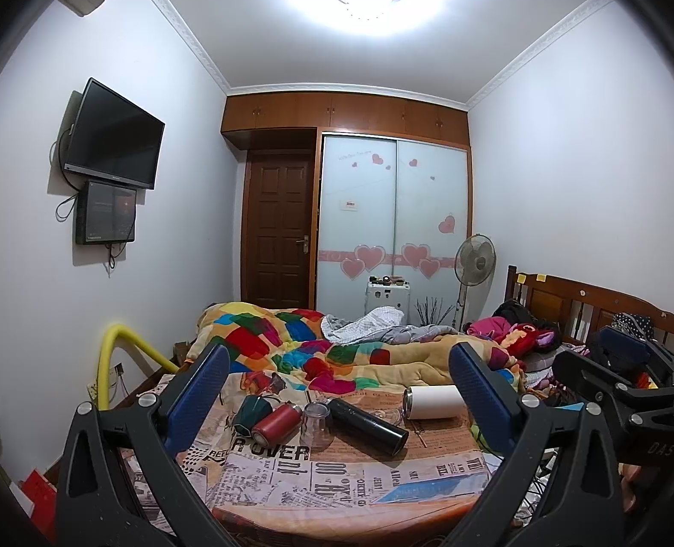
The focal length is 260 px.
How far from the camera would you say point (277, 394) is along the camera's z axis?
0.724 m

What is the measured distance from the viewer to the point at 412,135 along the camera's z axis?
2248 mm

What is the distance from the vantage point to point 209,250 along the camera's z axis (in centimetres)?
234.5

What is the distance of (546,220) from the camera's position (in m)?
1.276

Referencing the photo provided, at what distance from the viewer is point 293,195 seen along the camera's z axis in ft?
9.687

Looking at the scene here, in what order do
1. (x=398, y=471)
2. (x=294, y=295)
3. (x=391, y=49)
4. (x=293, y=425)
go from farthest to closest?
1. (x=294, y=295)
2. (x=391, y=49)
3. (x=293, y=425)
4. (x=398, y=471)

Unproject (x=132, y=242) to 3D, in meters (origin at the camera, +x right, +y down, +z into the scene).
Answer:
(-1.201, -0.179, 1.191)

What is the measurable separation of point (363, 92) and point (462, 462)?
9.205 ft

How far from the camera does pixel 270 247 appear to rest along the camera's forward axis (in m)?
3.036

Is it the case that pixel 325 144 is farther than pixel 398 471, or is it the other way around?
pixel 325 144

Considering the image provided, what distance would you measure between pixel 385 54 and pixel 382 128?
2.582 ft

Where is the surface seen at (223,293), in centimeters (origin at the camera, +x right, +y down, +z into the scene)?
(-127.8, 23.0, 275.7)

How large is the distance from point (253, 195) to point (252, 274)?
951mm

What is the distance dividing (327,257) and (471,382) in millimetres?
2374

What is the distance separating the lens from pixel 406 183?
234.8 centimetres

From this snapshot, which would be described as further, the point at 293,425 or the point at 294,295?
the point at 294,295

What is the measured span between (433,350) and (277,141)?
103.46 inches

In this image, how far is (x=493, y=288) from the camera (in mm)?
1987

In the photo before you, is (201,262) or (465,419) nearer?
(465,419)

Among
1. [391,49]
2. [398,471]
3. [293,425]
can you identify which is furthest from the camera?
[391,49]

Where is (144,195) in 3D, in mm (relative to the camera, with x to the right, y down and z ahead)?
(-1193, -476, 1258)

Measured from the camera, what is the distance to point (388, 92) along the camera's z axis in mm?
2145

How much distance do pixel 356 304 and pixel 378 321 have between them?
1.192 m
